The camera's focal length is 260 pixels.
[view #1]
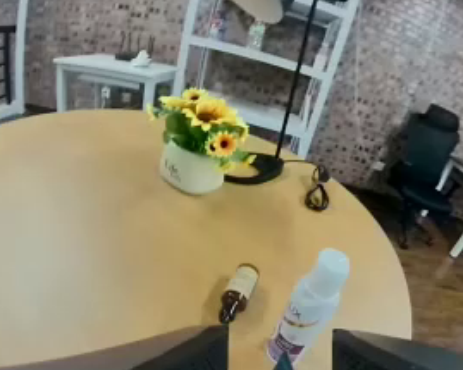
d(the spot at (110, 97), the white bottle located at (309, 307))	2.93m
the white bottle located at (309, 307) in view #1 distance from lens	0.18m
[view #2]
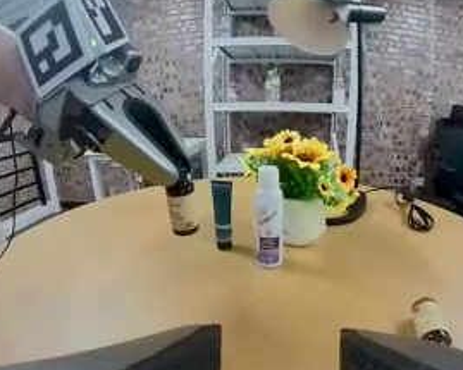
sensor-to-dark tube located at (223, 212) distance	0.40m
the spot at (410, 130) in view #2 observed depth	2.03m
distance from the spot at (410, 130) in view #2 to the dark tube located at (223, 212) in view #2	2.39m
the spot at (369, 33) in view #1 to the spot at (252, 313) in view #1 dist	2.45m
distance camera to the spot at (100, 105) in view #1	2.49m
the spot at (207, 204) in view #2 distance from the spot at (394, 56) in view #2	2.30m
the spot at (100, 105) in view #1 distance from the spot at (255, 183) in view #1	2.48m
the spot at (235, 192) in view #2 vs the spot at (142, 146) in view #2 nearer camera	The spot at (142, 146) in view #2
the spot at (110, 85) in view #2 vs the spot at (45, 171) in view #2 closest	The spot at (110, 85) in view #2
